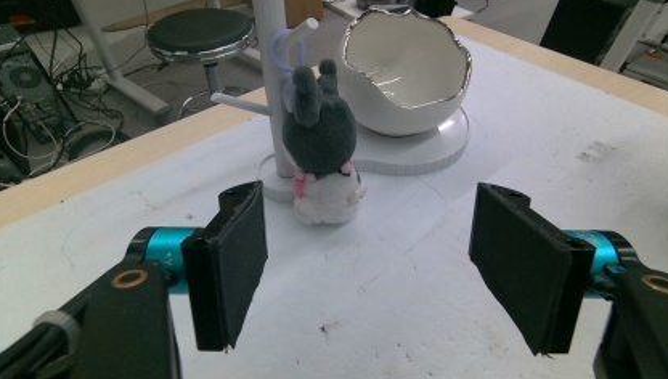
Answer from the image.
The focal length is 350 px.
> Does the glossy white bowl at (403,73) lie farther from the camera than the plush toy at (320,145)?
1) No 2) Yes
2)
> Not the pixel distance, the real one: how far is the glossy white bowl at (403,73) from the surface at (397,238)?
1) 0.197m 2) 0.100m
1)
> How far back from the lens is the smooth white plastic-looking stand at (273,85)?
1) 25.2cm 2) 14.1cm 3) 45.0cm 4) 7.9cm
1)
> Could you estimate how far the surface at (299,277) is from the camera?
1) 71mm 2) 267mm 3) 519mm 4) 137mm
2)
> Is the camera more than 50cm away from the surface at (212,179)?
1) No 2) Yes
1)
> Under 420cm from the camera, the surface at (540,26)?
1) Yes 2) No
1)
